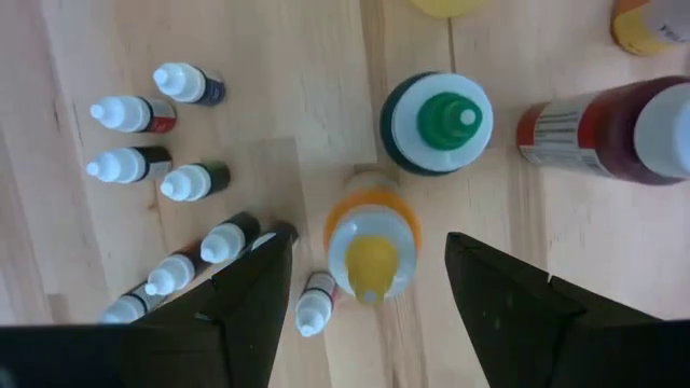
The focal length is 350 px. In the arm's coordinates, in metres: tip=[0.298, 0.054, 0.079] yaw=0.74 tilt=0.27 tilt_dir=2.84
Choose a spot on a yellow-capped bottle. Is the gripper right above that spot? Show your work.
Yellow-capped bottle: pixel (372, 232)
Going straight down, the gripper lands at: (376, 251)
Offset right in the picture ≈ -0.002 m
Offset up in the picture ≈ 0.008 m
Picture right, in the arm's axes = (cos(yaw), sin(yaw)) = (cos(0.74), sin(0.74)) = (0.738, 0.674)
Picture up, in the arm's axes = (-sin(yaw), cos(yaw)) = (-0.674, 0.738)
Move = offset right × picture right + offset up × picture up = -0.002 × (0.738, 0.674) + 0.008 × (-0.674, 0.738) = (-0.007, 0.005) m
New position = tip + move = (0.298, 0.054) + (-0.007, 0.005) = (0.291, 0.059) m
Distance to move = √((-0.007)² + 0.005²) = 0.009 m
Lined up (within 0.02 m)? 0.009 < 0.02, so yes
